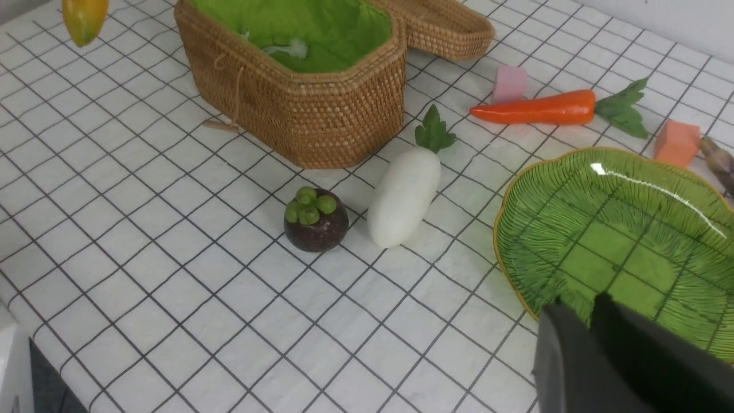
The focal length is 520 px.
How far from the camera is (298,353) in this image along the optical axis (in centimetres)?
47.4

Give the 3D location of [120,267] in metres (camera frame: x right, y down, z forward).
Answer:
(-0.263, 0.052, 0.532)

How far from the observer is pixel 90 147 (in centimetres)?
63.7

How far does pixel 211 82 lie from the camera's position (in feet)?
2.073

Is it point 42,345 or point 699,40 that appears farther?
point 699,40

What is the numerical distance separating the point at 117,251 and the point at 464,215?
367 millimetres

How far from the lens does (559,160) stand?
1.864 ft

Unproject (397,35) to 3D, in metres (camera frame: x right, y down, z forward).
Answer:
(0.019, -0.189, 0.546)

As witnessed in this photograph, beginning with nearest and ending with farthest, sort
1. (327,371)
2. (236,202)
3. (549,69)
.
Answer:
(327,371), (236,202), (549,69)

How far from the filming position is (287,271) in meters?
0.526

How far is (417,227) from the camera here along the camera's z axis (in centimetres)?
55.9

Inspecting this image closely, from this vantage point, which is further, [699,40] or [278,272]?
[699,40]

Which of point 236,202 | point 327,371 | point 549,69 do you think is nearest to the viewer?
point 327,371

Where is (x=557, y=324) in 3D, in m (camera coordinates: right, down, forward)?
(0.034, 0.021, 0.098)

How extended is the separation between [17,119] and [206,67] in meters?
0.271

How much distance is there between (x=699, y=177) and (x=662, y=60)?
0.273 metres

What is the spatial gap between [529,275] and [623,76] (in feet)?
1.209

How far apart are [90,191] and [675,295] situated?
0.631m

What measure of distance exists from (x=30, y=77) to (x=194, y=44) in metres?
0.299

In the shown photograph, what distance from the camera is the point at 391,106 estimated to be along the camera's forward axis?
588mm

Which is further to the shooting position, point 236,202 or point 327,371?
point 236,202

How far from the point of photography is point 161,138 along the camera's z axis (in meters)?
0.645

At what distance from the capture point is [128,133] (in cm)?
65.1
